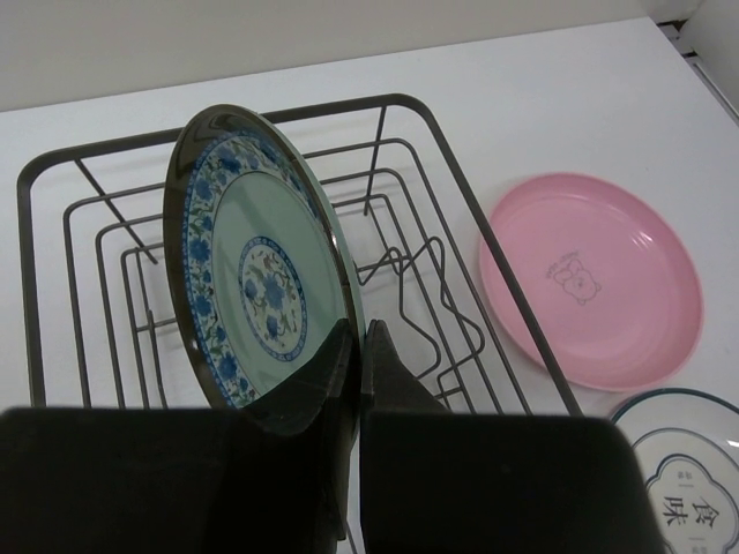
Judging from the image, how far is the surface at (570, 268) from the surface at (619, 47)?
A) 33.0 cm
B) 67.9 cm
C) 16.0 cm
A
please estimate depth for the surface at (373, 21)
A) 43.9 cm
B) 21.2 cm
A
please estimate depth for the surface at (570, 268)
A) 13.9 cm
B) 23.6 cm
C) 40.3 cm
C
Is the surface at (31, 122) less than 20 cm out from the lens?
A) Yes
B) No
B
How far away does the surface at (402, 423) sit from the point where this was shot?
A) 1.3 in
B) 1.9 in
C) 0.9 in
A
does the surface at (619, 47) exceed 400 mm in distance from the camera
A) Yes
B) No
A
